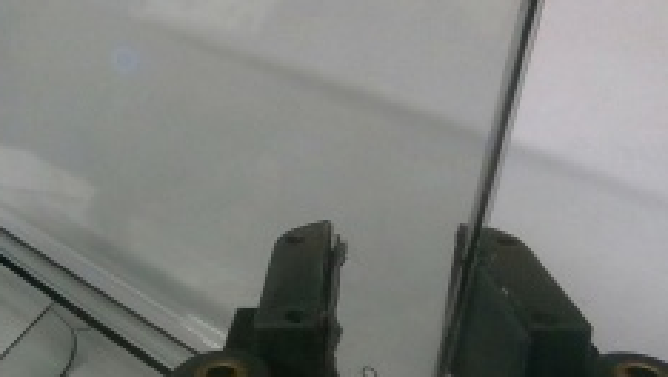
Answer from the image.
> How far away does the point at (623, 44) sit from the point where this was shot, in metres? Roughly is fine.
Approximately 0.24 metres.
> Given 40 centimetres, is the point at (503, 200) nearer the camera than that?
Yes.
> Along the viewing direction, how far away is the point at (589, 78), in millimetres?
Approximately 235 millimetres.
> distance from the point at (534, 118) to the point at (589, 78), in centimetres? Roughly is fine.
Approximately 3 centimetres.
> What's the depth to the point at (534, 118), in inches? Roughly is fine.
Approximately 9 inches.
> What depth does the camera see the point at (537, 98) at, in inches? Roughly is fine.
Approximately 9 inches.
